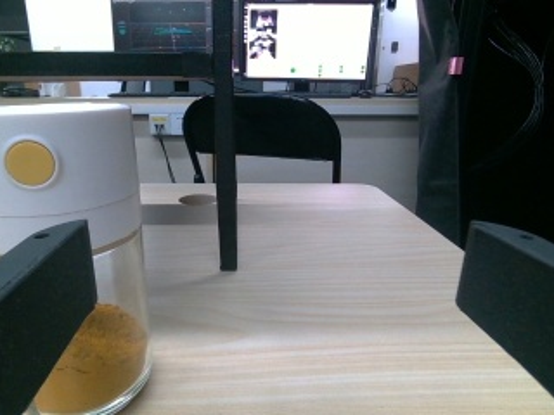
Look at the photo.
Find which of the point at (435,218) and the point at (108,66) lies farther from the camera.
The point at (435,218)
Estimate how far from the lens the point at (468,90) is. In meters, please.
1.27 m
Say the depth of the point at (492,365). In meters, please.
0.21 m
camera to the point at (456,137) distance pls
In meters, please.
1.28 m
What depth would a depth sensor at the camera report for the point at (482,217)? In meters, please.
1.36 m
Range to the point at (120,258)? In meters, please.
0.15 m
